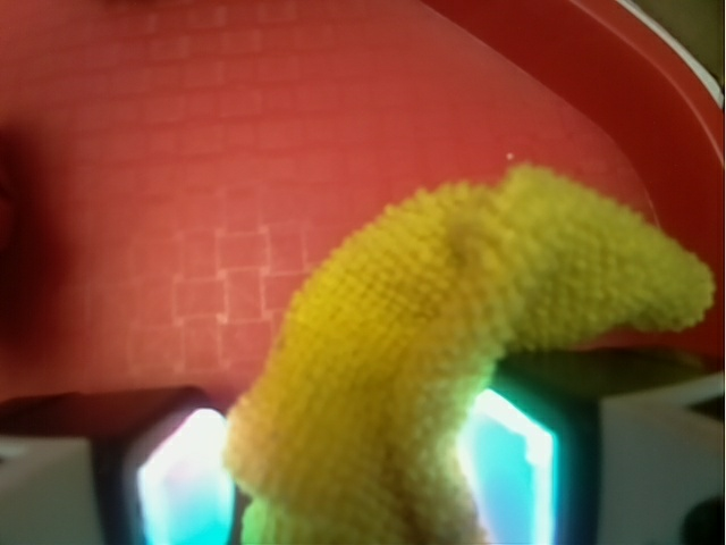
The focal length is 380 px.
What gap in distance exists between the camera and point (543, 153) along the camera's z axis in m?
0.08

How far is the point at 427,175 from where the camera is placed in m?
0.08

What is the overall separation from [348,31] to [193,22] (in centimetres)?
3.7

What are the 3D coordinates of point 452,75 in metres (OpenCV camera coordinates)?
(0.025, -0.048, 0.086)

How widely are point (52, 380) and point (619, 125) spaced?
0.14m

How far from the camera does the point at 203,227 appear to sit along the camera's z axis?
3.11 inches

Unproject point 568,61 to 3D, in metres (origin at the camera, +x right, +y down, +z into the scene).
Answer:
(0.051, -0.049, 0.079)

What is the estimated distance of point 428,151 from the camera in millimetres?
83

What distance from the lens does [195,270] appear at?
0.08 m

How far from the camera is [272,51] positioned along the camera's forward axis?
8.5 centimetres

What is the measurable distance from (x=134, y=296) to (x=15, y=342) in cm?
2.8

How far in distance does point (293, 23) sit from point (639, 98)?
80 mm

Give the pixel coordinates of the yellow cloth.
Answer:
(454, 295)

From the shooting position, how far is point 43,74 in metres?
0.08

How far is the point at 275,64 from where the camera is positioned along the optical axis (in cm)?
8.5
